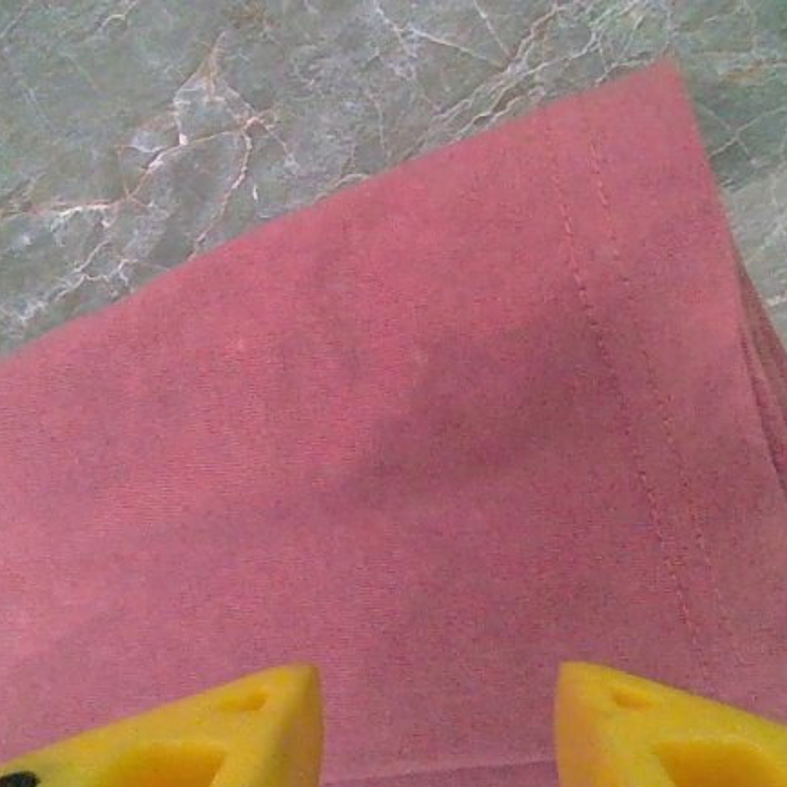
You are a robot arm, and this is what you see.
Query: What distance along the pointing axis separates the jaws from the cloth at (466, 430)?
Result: 1.8 inches.
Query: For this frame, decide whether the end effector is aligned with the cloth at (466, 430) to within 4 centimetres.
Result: Yes.
